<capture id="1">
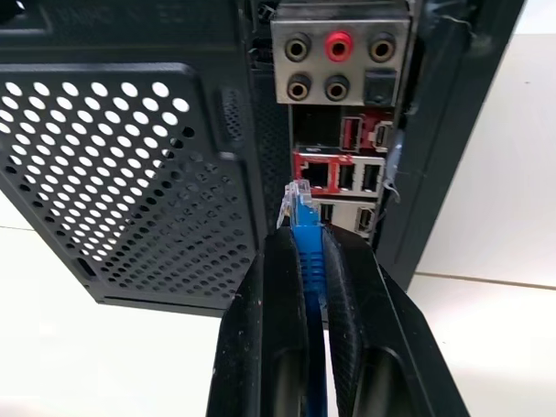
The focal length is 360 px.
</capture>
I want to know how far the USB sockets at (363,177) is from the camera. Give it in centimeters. The distance from the camera to the USB sockets at (363,177) is 13.4 cm.
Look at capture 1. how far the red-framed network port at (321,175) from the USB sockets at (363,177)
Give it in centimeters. The distance from the red-framed network port at (321,175) to the USB sockets at (363,177) is 1.5 cm.
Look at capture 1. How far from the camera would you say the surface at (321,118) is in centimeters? From the lens, the surface at (321,118) is about 12.2 cm away.
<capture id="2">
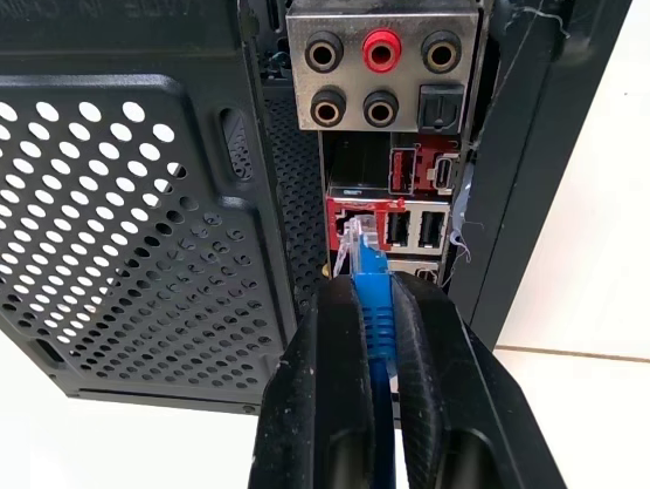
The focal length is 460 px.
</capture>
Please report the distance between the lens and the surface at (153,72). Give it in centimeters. In camera coordinates, the surface at (153,72) has a depth of 9.8 cm.
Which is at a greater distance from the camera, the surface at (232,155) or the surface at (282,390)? Between the surface at (232,155) and the surface at (282,390), the more distant from the lens is the surface at (232,155).
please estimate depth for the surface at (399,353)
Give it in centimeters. From where the picture was taken, the surface at (399,353) is about 7.9 cm away.
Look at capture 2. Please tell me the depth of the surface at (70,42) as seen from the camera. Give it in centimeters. In camera coordinates, the surface at (70,42) has a depth of 9.5 cm.
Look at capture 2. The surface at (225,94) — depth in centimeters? The surface at (225,94) sits 10.1 cm from the camera.
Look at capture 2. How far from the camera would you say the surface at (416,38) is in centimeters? The surface at (416,38) lies at roughly 9.3 cm from the camera.
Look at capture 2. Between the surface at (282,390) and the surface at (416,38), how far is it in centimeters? The actual distance between the surface at (416,38) and the surface at (282,390) is close to 7.2 cm.
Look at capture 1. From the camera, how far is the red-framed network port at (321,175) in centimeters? Measured from the camera, the red-framed network port at (321,175) is 13.6 cm away.
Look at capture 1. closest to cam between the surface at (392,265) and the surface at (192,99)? Measured from the camera, the closer of the surface at (392,265) and the surface at (192,99) is the surface at (192,99).
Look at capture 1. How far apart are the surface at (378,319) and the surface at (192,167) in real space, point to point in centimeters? In the real scene, the surface at (378,319) and the surface at (192,167) are separated by 9.4 cm, point to point.
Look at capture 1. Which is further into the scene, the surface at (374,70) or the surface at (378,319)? Of the surface at (374,70) and the surface at (378,319), the more distant from the viewpoint is the surface at (374,70).
